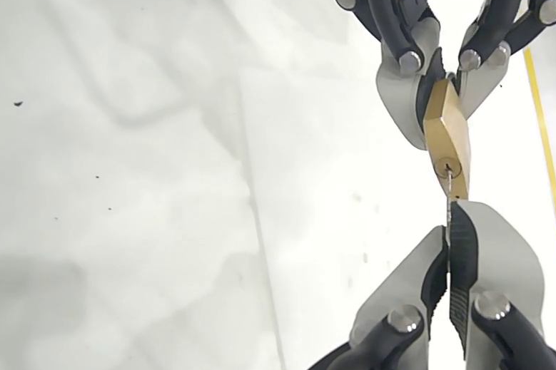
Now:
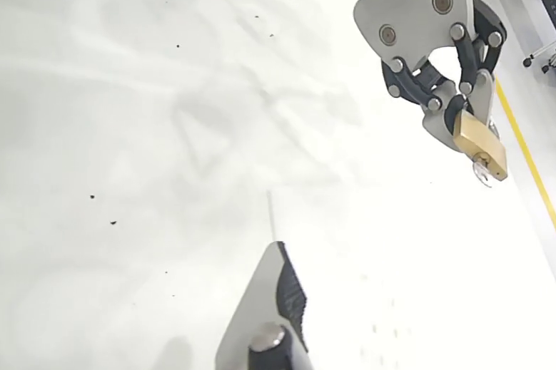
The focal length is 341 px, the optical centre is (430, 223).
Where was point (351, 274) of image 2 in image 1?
[346, 190]
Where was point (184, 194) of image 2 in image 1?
[118, 61]
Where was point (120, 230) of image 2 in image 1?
[27, 109]
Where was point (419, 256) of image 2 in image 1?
[426, 173]
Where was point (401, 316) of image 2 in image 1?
[400, 243]
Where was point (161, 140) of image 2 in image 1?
out of view
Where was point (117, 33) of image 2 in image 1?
out of view
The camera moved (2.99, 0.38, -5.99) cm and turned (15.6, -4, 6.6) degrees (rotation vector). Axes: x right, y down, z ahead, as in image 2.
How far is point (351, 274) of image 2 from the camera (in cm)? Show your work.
Same point in image 1: (346, 190)
Lens distortion: small
With the camera's turn undone = (346, 190) rotated by (-15.6, 4, -6.6) degrees = (372, 292)
Disparity in x = 372 − 351 = 21 px
Pixels from centre = 372 − 430 = -58 px
Depth = (focal length × move right − pixels from centre × move ahead) ÷ disparity = (341 × 2.99 − (-58) × (-5.99)) ÷ 21 = (1019.59 − 347.42) ÷ 21 = 672.17 ÷ 21 = 32.0 cm
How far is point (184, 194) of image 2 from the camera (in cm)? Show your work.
Same point in image 1: (118, 61)
Lens distortion: too large to triangulate
Estimated depth ≈ 25.0 cm
